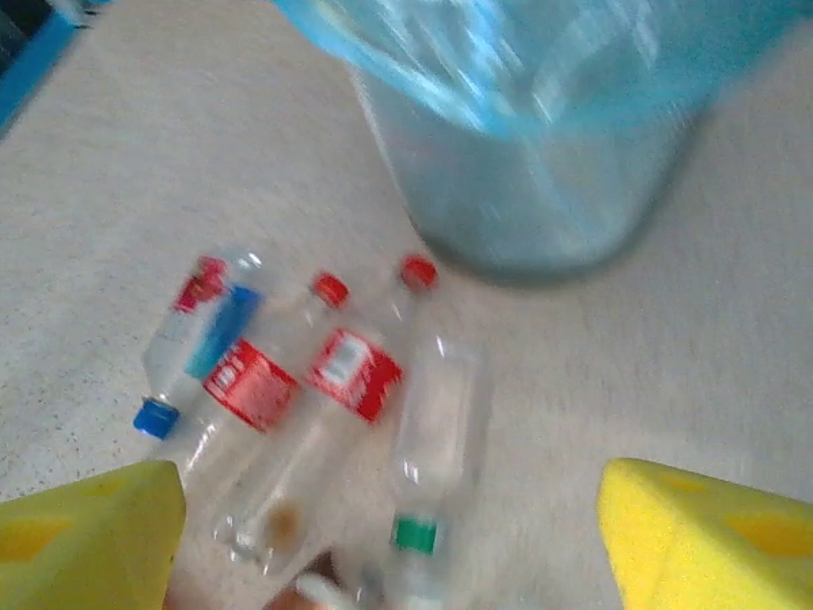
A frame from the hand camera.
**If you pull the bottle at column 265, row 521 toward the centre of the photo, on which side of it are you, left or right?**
Right.

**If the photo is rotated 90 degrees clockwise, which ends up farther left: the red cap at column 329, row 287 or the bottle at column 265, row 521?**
The bottle.

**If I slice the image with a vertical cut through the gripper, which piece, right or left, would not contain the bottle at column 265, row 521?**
Right.

